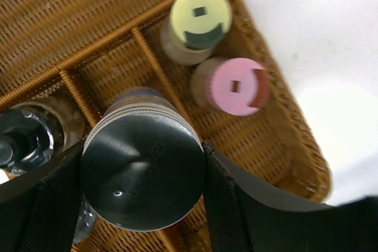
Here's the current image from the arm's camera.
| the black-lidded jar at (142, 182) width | 6.0 cm |
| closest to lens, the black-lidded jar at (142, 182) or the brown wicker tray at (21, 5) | the black-lidded jar |
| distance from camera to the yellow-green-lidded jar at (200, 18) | 21.4 cm |
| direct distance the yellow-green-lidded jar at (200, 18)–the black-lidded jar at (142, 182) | 14.4 cm |
